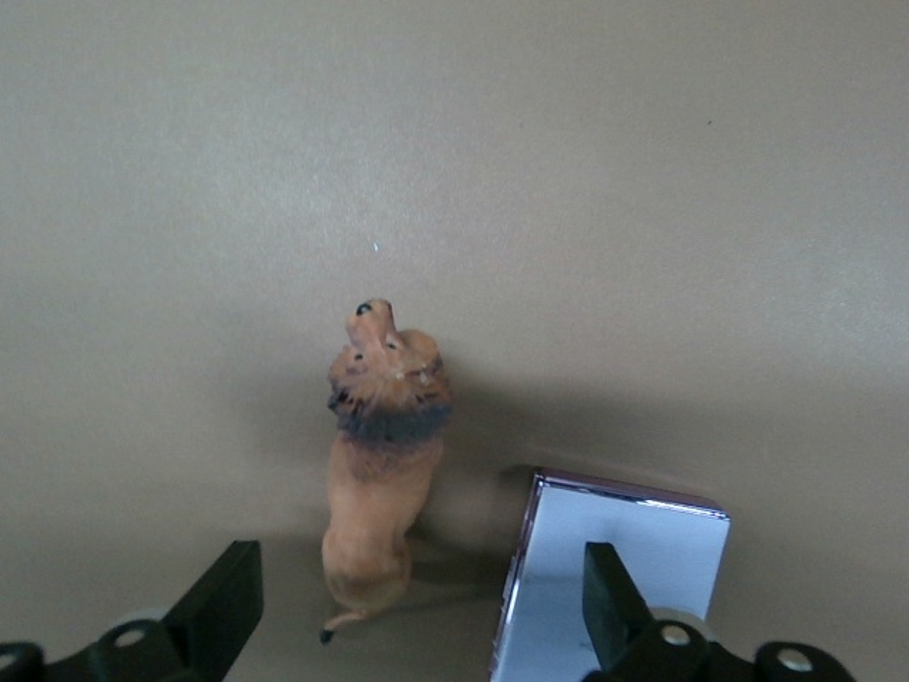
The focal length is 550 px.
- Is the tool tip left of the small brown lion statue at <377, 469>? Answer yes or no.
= No
